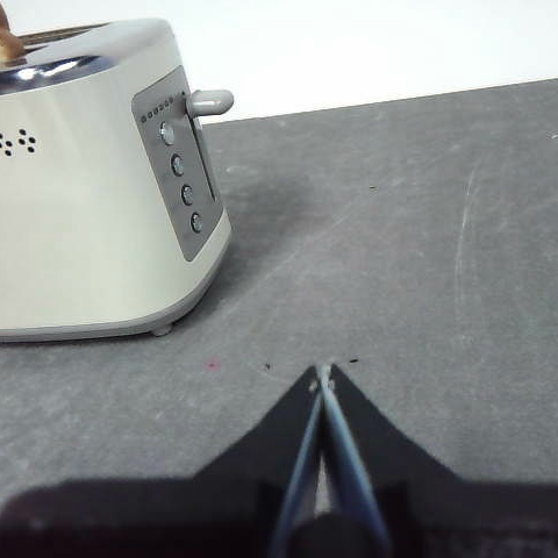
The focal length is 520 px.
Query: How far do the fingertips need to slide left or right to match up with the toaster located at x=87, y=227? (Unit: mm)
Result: 137 to the left
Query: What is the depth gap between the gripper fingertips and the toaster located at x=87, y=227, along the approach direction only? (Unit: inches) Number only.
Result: 7
